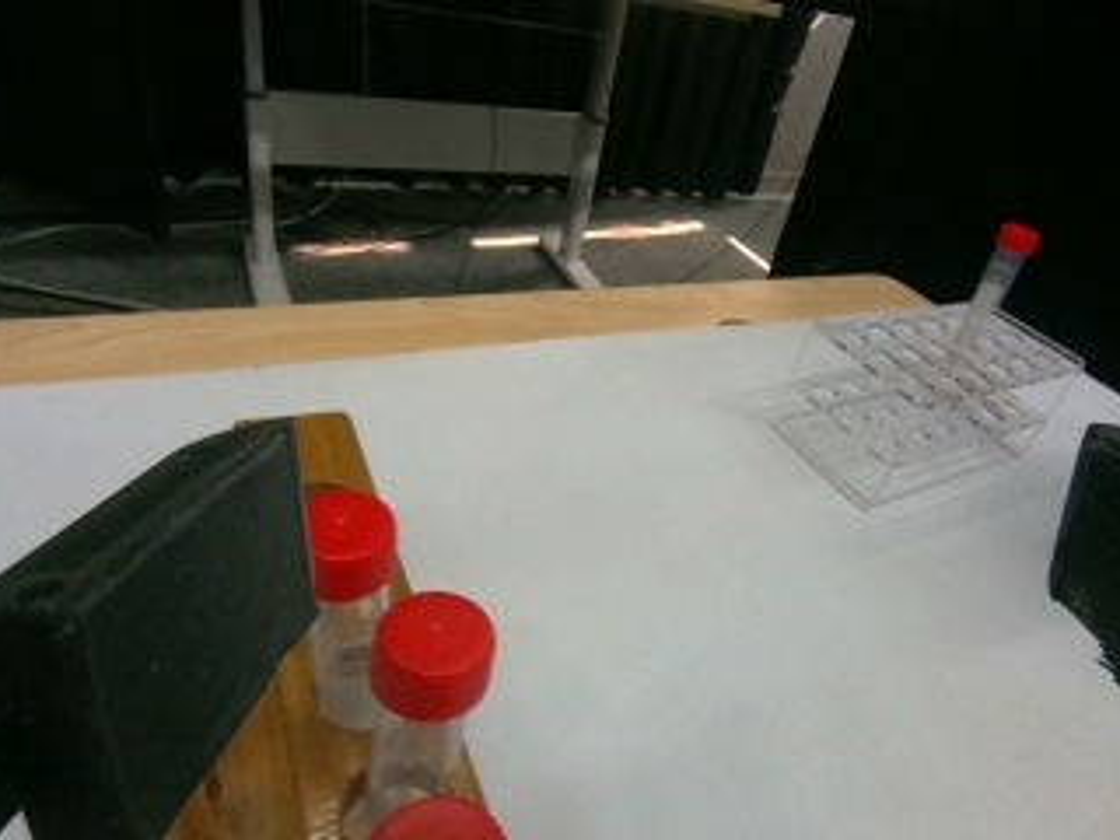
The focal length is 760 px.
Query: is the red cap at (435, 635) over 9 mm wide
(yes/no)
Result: yes
